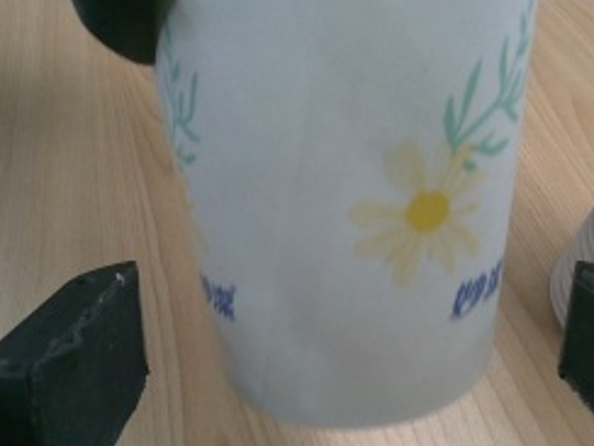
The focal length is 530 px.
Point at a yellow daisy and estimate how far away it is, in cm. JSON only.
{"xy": [419, 227], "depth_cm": 7.4}
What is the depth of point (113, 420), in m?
0.085
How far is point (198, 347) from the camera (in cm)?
20.6
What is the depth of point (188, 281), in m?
0.225
